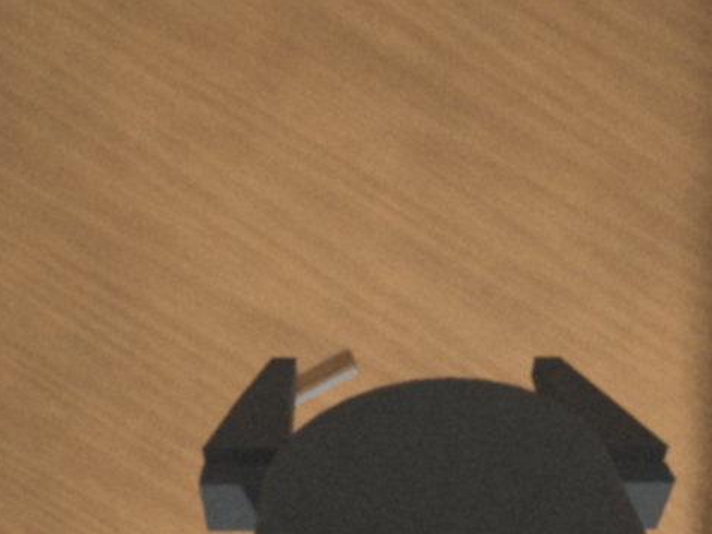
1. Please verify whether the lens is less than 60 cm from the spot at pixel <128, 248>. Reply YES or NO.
YES
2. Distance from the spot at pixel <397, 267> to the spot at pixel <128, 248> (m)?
Roughly 0.133 m.
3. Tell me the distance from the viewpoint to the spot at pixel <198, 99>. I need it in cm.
Its depth is about 27.1 cm.
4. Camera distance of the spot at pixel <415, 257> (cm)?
Maybe 27.8 cm.
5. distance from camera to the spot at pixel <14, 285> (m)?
0.315 m.
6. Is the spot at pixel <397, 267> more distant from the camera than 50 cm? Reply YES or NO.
NO
